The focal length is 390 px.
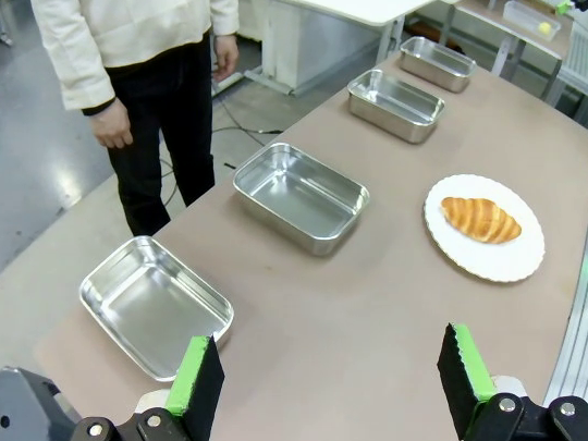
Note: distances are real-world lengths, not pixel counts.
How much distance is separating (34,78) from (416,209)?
122.53 inches

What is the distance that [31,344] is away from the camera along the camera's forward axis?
130.3 centimetres

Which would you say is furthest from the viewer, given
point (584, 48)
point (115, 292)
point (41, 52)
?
point (41, 52)

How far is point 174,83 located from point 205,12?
18.8 centimetres

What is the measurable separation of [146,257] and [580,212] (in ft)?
2.664

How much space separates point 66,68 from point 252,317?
57.0 centimetres

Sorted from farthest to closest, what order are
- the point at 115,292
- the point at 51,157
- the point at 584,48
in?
the point at 51,157 > the point at 584,48 > the point at 115,292

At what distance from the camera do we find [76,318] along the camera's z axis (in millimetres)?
472

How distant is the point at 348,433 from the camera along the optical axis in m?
0.410

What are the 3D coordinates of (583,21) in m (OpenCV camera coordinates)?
(1.761, -1.251, 1.736)

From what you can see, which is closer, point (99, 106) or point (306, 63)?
point (99, 106)

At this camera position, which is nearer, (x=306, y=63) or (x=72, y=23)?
(x=72, y=23)

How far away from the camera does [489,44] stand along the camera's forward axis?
9.762 feet

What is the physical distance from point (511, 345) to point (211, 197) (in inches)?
20.02

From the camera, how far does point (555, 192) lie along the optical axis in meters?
0.693

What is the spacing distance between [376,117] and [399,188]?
173 mm

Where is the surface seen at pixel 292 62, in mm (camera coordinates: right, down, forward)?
(-12, -917, 2176)

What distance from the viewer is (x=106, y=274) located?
479mm

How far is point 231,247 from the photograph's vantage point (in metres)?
0.565

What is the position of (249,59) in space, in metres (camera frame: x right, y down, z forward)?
(-0.306, -1.114, 2.572)

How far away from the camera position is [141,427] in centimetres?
8.7

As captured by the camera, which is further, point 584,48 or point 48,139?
point 48,139

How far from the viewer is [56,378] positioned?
416mm
